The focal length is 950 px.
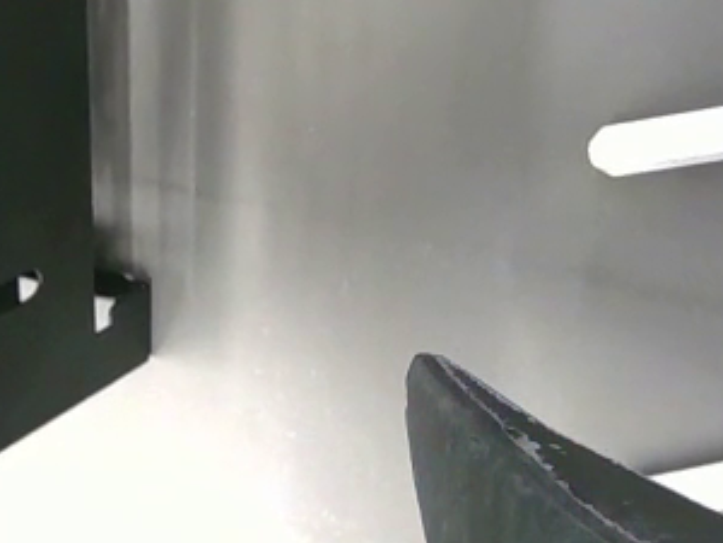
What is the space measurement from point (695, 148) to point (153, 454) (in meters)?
0.142

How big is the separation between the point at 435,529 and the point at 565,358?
0.051 meters

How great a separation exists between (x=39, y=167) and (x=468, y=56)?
0.260 ft

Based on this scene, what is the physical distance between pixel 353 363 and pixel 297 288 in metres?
0.019

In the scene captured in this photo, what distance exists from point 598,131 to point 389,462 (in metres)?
0.079

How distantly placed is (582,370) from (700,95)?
51 mm

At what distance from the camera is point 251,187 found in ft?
0.626

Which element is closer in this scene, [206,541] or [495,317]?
[495,317]

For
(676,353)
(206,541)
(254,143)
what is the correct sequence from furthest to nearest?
1. (206,541)
2. (254,143)
3. (676,353)

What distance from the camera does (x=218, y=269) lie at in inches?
7.92

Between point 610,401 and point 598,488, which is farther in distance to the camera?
point 610,401

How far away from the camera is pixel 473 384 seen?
13.1cm

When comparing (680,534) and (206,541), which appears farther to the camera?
(206,541)

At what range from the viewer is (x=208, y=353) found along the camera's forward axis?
0.210 meters

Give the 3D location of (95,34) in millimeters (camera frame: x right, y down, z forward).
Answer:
(-57, -51, 196)

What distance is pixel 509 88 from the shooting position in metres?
0.162

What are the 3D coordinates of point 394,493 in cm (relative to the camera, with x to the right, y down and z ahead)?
(0.6, 4.6, 19.9)

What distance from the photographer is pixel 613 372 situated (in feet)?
0.557

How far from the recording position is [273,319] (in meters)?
0.199

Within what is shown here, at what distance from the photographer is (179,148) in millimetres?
196

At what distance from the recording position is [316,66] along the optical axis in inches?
6.92

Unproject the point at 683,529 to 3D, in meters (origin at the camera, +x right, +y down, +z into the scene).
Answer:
(0.027, 0.022, 0.087)

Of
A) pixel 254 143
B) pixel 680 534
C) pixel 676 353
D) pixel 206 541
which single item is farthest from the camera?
pixel 206 541
